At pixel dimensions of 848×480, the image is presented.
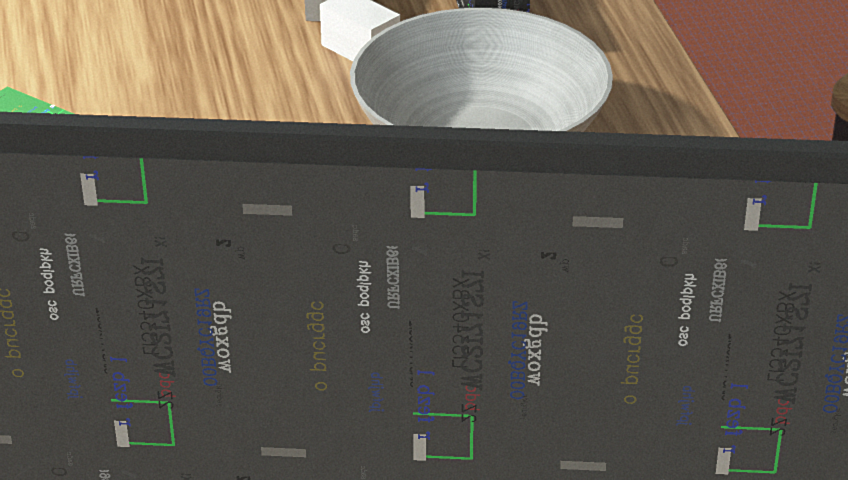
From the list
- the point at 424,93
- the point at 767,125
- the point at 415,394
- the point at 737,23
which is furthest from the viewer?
the point at 737,23

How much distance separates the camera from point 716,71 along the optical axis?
10.249 ft

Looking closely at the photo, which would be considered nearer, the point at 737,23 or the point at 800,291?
the point at 800,291

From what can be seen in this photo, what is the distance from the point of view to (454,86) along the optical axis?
4.360 feet

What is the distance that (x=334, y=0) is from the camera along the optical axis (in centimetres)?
138.1

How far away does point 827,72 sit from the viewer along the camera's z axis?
122.82 inches

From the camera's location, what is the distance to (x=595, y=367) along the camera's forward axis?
0.566m

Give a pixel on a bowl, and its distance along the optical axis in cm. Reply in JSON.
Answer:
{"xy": [481, 72], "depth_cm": 133.3}

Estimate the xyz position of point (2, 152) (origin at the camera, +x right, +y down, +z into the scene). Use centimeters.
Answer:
(-11.8, -2.4, 53.6)

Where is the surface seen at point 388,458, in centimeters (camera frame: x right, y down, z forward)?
(-1.1, 6.8, 59.4)

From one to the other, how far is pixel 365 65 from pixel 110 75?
200mm

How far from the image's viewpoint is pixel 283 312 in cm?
56.2

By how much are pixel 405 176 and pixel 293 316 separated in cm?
6.1

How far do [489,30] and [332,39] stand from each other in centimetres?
12.3

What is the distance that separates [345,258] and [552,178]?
65 millimetres

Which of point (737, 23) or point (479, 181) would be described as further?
point (737, 23)

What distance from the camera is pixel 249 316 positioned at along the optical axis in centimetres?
56.4

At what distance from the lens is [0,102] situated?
3.933 ft
